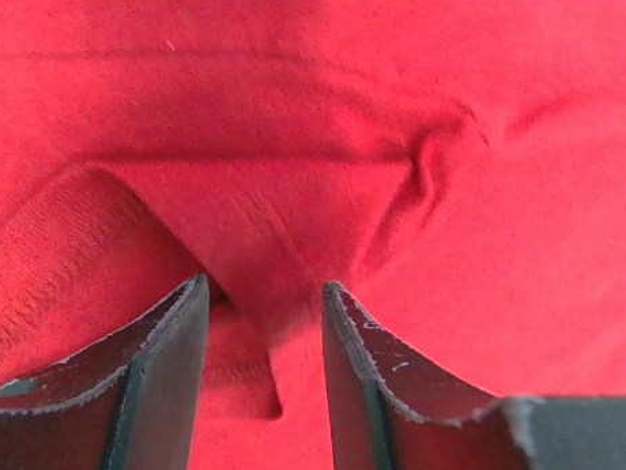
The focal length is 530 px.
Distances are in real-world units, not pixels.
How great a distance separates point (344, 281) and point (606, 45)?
13.9 centimetres

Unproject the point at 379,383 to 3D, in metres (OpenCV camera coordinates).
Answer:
(0.010, 0.022, 0.079)

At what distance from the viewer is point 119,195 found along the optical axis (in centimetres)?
14.3

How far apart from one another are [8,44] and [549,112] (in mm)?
180

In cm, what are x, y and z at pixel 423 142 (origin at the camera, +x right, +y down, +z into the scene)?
(3.7, -3.1, 17.9)

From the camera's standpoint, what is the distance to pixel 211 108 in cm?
14.5

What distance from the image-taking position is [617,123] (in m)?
0.225

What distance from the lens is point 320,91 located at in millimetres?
158

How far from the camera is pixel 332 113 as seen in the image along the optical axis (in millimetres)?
162

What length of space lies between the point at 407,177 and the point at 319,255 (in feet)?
0.134

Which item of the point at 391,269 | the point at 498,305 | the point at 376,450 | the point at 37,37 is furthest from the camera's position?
the point at 498,305

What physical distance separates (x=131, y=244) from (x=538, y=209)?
0.161 metres

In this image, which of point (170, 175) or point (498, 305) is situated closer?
point (170, 175)

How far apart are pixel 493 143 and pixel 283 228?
3.53 inches

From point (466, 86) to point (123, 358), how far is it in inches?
5.68

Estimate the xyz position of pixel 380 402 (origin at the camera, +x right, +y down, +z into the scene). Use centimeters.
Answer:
(0.9, 2.1, 6.9)

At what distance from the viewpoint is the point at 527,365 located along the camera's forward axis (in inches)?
10.02

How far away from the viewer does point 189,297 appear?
124mm

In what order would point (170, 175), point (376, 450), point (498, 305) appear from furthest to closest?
point (498, 305) → point (170, 175) → point (376, 450)

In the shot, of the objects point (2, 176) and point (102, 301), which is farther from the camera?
point (102, 301)

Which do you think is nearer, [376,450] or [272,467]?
[376,450]

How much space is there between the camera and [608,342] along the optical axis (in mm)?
278

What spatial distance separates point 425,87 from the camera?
0.571ft
